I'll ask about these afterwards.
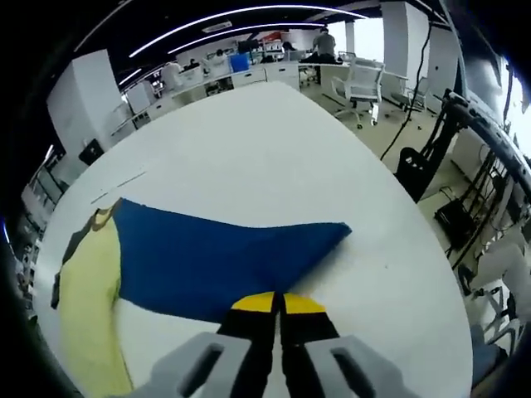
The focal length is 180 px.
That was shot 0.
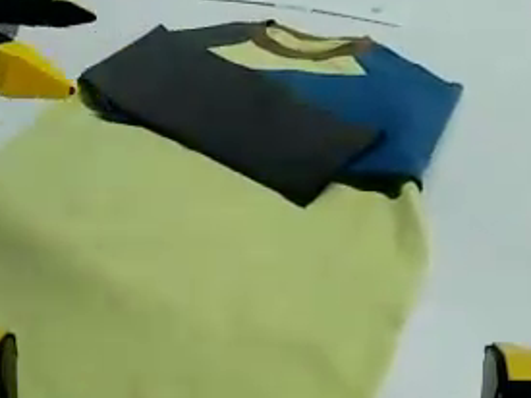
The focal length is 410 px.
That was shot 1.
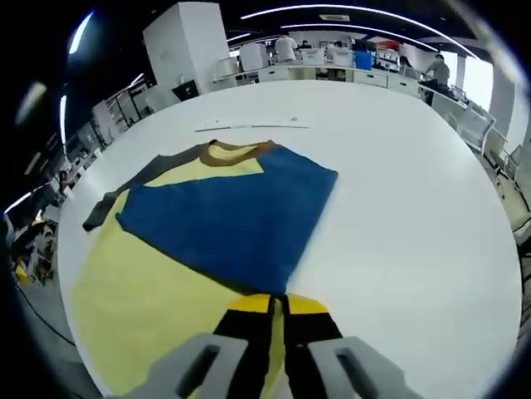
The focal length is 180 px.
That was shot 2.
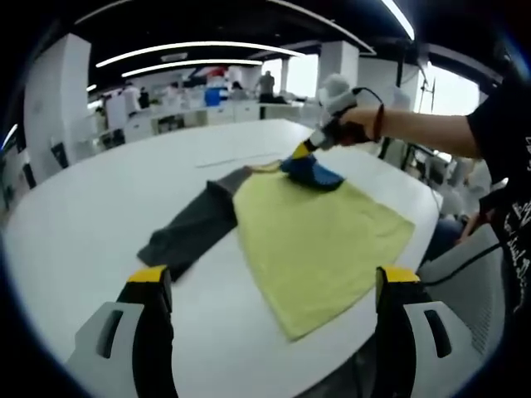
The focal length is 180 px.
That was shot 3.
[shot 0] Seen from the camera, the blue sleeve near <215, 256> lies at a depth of 16.1 cm.
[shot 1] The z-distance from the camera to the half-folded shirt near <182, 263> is 23.2 cm.
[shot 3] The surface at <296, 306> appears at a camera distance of 19.4 cm.
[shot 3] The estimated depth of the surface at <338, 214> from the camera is 35.7 cm.
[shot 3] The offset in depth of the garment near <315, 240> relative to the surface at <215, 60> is -457.4 cm.
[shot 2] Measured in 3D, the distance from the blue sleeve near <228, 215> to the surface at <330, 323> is 13.8 cm.
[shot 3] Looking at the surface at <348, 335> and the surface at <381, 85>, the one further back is the surface at <381, 85>.
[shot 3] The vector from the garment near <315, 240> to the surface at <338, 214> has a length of 10.0 cm.
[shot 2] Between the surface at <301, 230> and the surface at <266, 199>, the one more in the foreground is the surface at <301, 230>.
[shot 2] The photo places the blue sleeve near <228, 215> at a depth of 17.4 cm.
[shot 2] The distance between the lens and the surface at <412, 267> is 11.2 cm.
